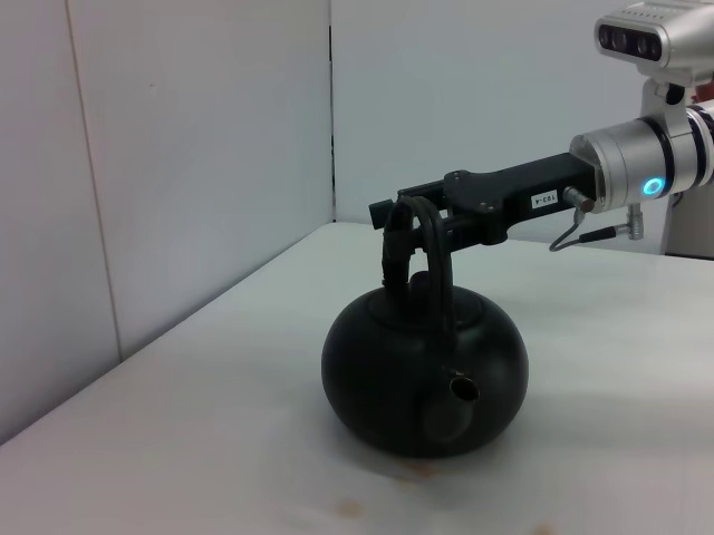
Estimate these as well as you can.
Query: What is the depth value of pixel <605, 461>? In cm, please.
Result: 42.5
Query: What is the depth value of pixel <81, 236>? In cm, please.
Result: 50.6
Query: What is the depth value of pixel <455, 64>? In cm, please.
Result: 78.4
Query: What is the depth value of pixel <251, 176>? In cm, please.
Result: 70.9
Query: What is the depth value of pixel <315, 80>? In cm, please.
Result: 80.8
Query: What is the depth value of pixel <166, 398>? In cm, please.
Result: 50.5
